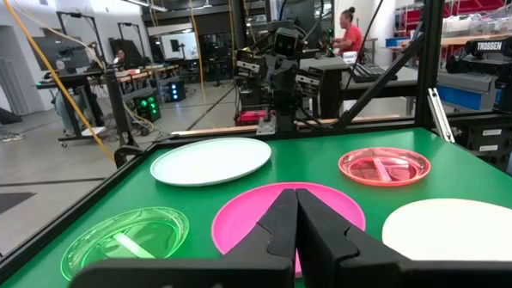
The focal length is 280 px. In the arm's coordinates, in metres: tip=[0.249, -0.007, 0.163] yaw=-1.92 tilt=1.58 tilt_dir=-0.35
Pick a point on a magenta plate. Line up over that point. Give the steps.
Magenta plate: at (242, 225)
Where the gripper would land: below the picture
Gap right in the picture ≈ -0.067 m
Gap up in the picture ≈ 0.235 m
Picture right, in the arm's axes = (cos(yaw), sin(yaw)) = (cos(-1.92), sin(-1.92)) = (-0.342, -0.940)
Picture up, in the arm's axes = (-sin(yaw), cos(yaw)) = (0.940, -0.342)
Move = gap right × picture right + gap up × picture up = -0.067 × (-0.342, -0.940) + 0.235 × (0.940, -0.342) = (0.244, -0.017) m
Goal = tip + move = (0.249, -0.007) + (0.244, -0.017) = (0.493, -0.024) m
Distance to move = √(0.244² + (-0.017)²) = 0.245 m
Lined up already (within 0.02 m)? 0.245 ≥ 0.02, so no
